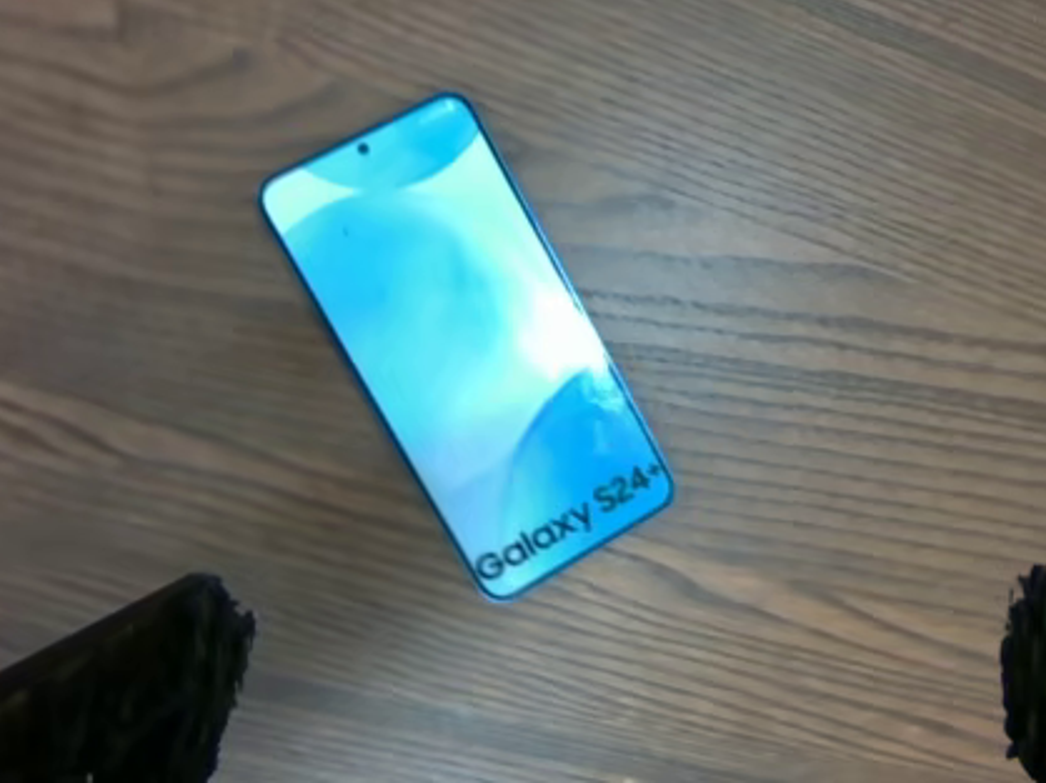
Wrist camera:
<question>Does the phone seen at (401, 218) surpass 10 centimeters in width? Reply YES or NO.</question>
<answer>NO.</answer>
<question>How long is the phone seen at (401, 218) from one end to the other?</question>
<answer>159 millimeters.</answer>
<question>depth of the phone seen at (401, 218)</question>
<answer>267 millimeters.</answer>
